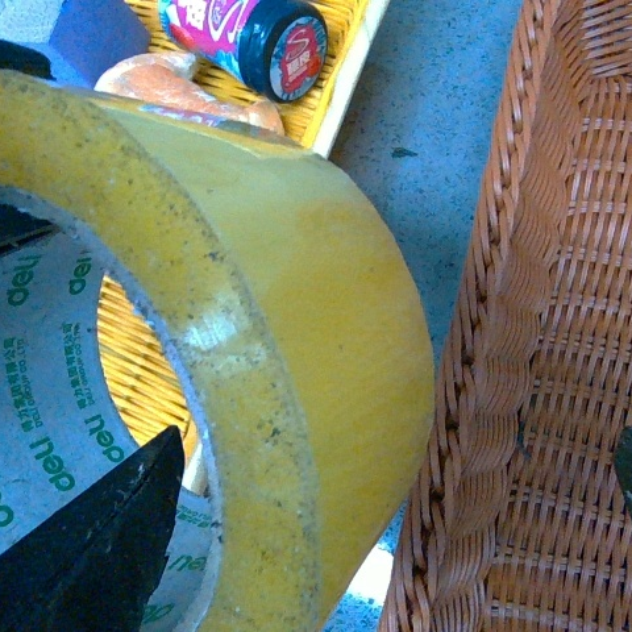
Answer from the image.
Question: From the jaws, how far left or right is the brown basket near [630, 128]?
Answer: Right 123 mm.

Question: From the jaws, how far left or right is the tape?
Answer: Left 18 mm.

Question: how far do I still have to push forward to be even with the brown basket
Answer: Approx. 179 mm.

